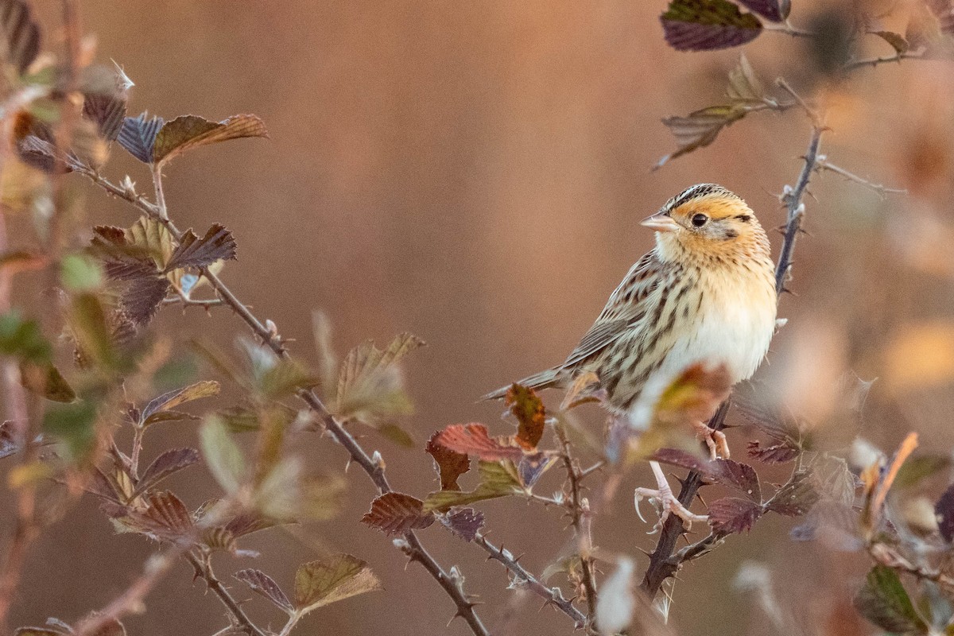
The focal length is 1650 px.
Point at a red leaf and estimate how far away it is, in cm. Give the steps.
Pixel: (477, 443)
Opposite edges: (438, 433), (523, 455)
Apparent size = √((523 - 438)² + (455 - 433)²) = 88 px
True size ≈ 1.7 cm
Depth = focal length · true size / apparent size = 1650 · 1.7 / 88 = 31.9 cm
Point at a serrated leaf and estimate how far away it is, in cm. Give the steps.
Pixel: (202, 133)
Opposite edges: (156, 143), (263, 122)
Apparent size = √((263 - 156)² + (143 - 122)²) = 109 px
True size ≈ 2.5 cm
Depth = focal length · true size / apparent size = 1650 · 2.5 / 109 = 37.8 cm
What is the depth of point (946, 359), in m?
0.288
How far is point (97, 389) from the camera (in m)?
0.286
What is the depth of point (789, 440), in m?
0.364
